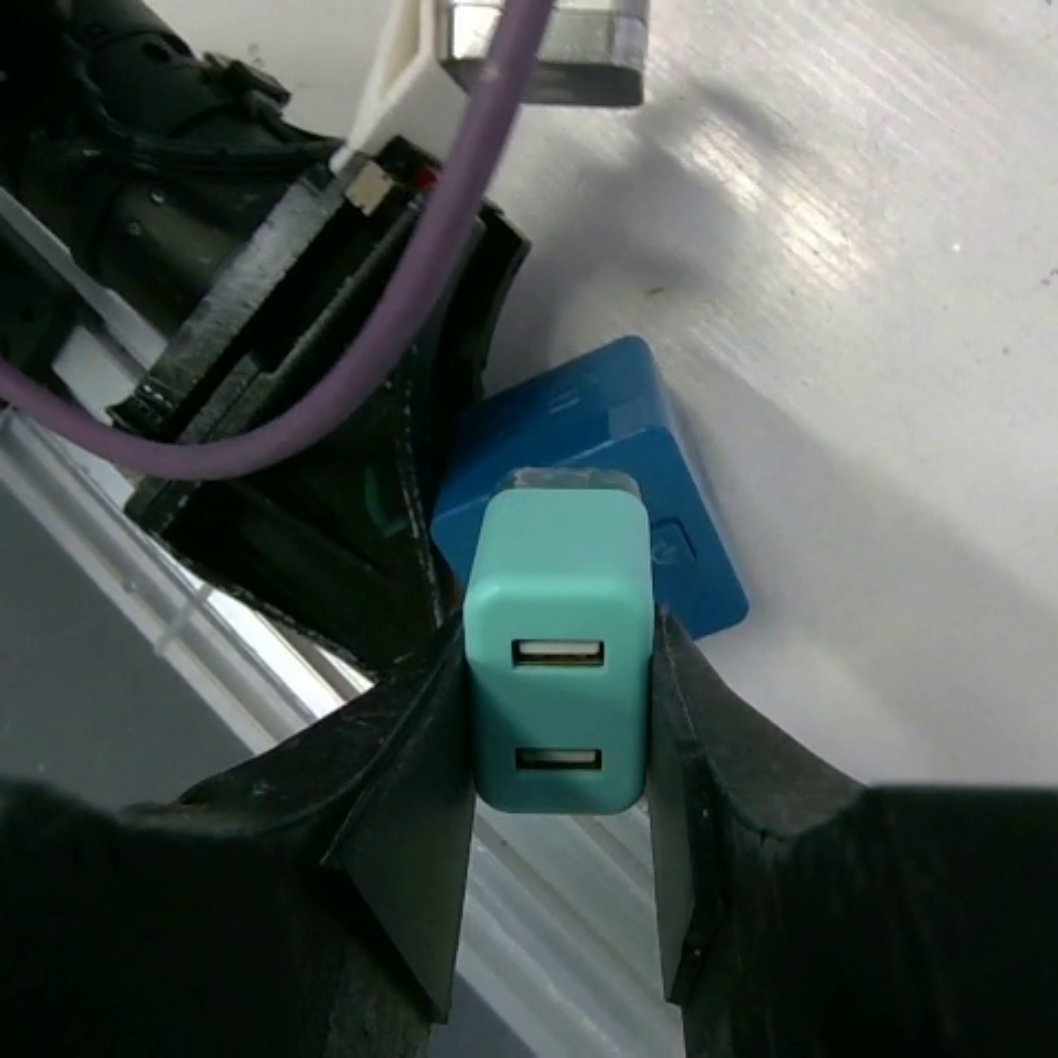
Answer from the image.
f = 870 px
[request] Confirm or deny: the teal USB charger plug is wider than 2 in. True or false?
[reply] False.
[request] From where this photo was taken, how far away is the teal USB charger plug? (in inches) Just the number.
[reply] 4.6
